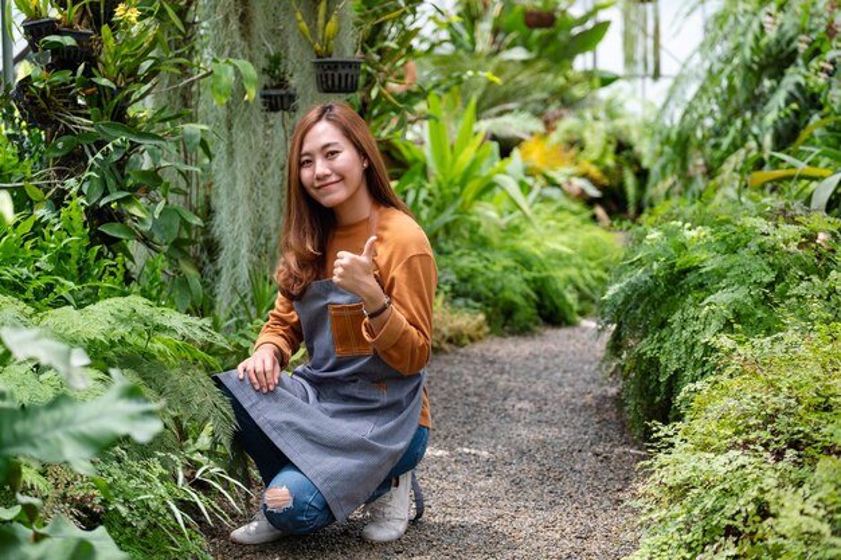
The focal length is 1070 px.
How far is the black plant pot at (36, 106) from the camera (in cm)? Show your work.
Endpoints: (20, 79), (46, 128)
Real span ≈ 16.9 cm
Span in the image = sqrt((46 - 20)^2 + (128 - 79)^2) = 55 px
Distance from the camera = focal length * real span / span in the image = 1070 * 16.9 / 55 = 328.8 cm
